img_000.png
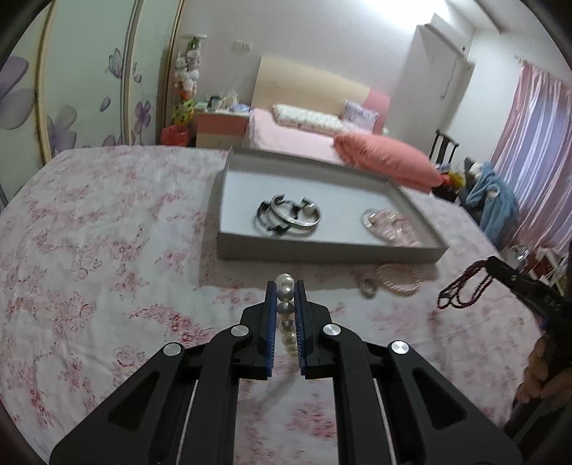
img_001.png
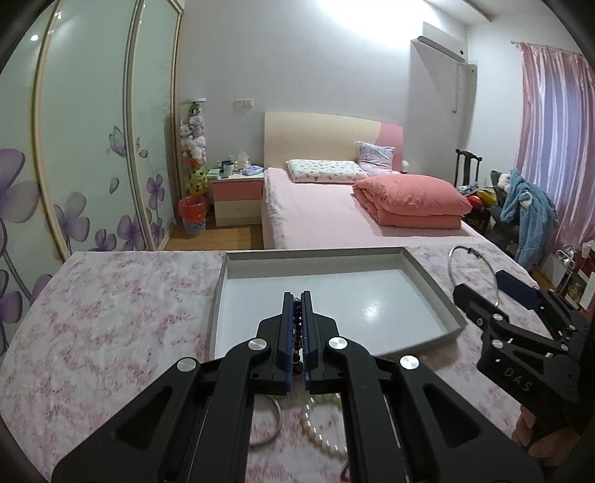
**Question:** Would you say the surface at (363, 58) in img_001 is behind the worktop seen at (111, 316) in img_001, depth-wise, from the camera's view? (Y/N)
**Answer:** Y.

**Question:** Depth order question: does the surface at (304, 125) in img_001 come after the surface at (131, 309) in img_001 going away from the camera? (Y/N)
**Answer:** Y.

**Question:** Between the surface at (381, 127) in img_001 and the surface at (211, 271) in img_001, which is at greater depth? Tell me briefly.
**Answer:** I think the surface at (381, 127) in img_001.

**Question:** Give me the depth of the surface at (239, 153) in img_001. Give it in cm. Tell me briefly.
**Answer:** Depth: 200.8 centimeters.

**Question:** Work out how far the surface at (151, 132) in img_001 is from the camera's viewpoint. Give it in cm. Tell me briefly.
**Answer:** The camera is 133.4 centimeters from the surface at (151, 132) in img_001.

